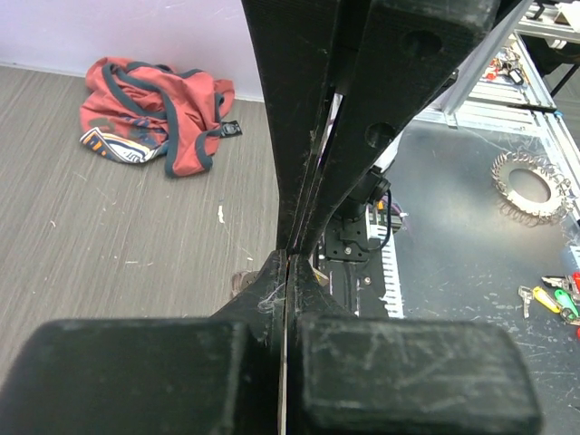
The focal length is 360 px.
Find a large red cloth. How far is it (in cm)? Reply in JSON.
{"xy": [146, 111], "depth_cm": 61.3}
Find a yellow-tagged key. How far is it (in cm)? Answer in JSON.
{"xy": [540, 294], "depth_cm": 56.7}
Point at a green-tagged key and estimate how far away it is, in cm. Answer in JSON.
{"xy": [563, 296], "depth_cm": 57.0}
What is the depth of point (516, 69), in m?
0.899
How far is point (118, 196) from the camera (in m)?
0.564
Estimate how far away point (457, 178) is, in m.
0.685
